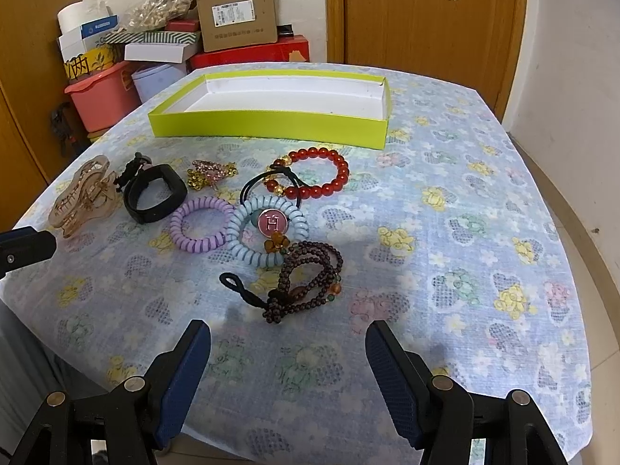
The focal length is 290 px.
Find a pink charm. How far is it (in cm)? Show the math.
Pixel: (270, 222)
Endpoints: (258, 226), (287, 218)
Size in pixels = √((287 − 258)² + (226 − 218)²) = 30 px
Physical size ≈ 2.0 cm
Depth = focal length × physical size ÷ size in pixels = 290 × 2.0 ÷ 30 = 19.3 cm
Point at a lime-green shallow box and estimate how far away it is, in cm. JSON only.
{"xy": [302, 105], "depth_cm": 33.5}
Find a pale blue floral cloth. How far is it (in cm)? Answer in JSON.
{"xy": [441, 226], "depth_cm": 19.5}
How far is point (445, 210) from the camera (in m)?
0.205
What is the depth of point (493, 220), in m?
0.195
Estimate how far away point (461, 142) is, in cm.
27.3
